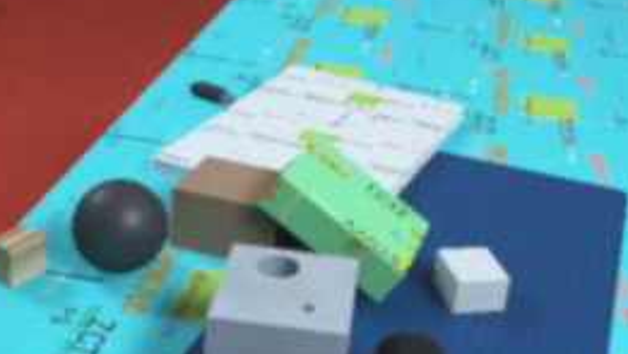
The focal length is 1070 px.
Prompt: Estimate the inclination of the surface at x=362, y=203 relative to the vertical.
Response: about 60°

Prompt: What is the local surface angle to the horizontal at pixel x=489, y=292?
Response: about 89°

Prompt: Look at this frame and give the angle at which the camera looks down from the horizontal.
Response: about 25°

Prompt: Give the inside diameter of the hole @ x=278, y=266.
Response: about 2.3cm

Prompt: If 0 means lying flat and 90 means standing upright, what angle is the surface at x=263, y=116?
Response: about 0°

